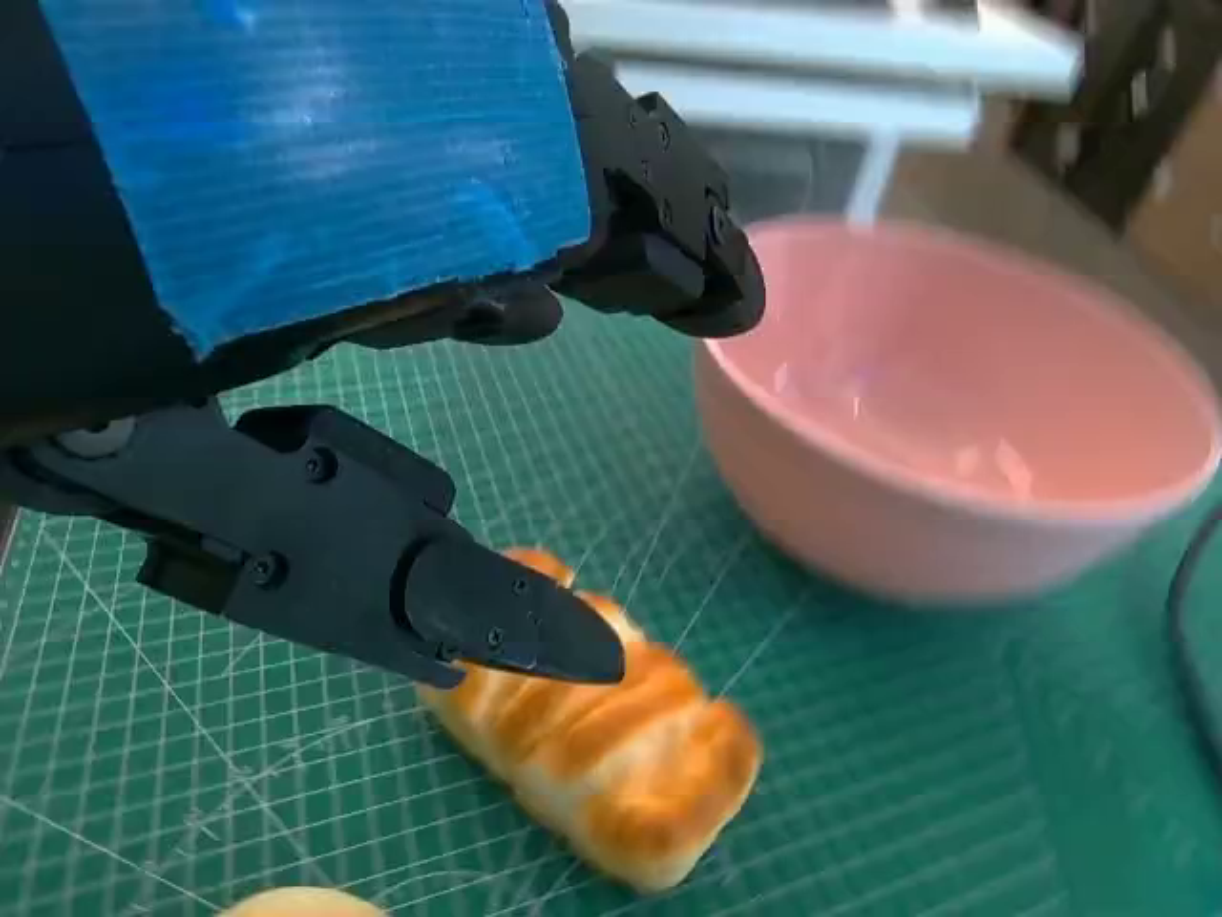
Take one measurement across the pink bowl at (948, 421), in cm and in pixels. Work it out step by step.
Physical size: about 15.0 cm
Edge pixels: (704, 343), (1186, 504)
Apparent size = sqrt((1186 - 704)^2 + (504 - 343)^2) = 508 px
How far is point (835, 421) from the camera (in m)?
0.369
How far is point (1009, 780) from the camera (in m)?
0.235
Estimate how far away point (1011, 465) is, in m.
0.330
